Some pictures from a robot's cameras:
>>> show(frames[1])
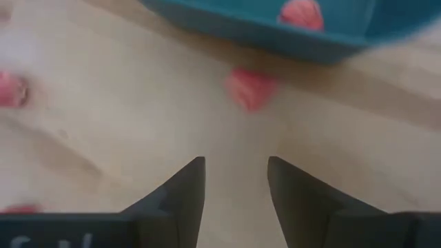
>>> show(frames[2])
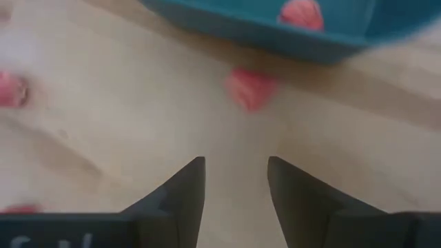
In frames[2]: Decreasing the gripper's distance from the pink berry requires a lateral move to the left.
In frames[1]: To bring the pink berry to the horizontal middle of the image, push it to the right.
